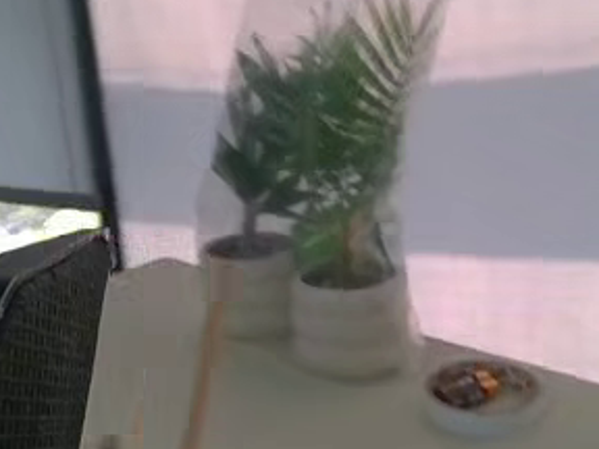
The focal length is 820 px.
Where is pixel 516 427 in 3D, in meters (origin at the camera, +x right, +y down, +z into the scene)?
(0.147, 0.138, 0.567)

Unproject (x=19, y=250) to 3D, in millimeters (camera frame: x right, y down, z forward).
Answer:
(-30, 3, 87)

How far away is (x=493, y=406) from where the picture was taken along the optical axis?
58.5cm

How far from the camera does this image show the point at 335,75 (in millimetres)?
641

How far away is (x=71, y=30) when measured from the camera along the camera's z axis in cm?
116.7

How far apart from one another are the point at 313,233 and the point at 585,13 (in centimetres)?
31.2

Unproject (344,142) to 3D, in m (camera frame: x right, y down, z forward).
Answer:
(0.034, -0.064, 0.638)

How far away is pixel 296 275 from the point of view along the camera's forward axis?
703 mm

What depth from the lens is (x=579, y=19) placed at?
73.4cm

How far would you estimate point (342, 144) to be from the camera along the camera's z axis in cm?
63.8

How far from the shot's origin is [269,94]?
693 mm

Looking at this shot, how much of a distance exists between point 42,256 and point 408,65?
590 millimetres

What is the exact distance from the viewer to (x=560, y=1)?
74.0cm

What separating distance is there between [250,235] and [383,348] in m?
0.17

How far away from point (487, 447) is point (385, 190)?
22.3 centimetres

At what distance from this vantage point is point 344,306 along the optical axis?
0.65m
